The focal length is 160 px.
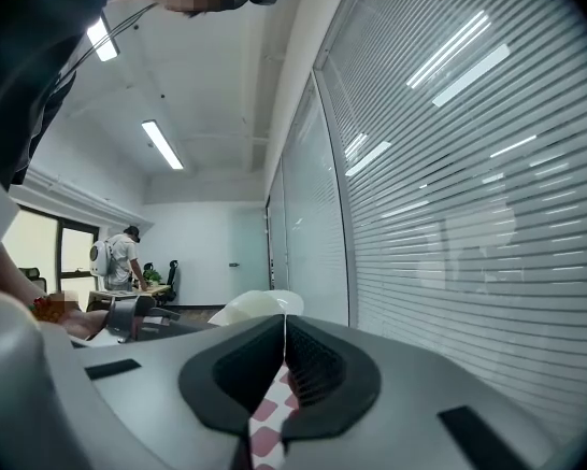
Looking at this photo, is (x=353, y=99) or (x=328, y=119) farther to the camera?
(x=328, y=119)

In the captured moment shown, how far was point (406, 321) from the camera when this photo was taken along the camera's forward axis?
389 millimetres

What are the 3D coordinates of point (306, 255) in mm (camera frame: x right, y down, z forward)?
(97, 147, 1160)

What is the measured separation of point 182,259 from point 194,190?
1672mm

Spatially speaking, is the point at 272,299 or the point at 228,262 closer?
the point at 272,299

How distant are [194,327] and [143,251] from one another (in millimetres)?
4591

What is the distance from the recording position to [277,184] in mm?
2135

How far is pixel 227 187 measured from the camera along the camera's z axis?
3.70m

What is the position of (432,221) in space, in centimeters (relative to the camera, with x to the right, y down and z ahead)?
(33.8, -3.5, 32.7)

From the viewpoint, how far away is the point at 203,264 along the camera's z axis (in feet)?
11.21

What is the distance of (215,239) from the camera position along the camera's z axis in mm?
3530

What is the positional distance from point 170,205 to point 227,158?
1.80 metres

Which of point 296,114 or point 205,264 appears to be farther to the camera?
point 205,264

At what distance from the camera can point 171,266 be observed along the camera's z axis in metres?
3.10

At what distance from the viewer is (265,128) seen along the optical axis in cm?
265.0

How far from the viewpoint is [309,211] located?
1086 mm

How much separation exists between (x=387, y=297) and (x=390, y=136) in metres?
0.51

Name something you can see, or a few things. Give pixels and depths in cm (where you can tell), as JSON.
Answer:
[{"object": "plate", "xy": [259, 304], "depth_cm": 20.2}, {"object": "slatted glass wall", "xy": [463, 181]}]
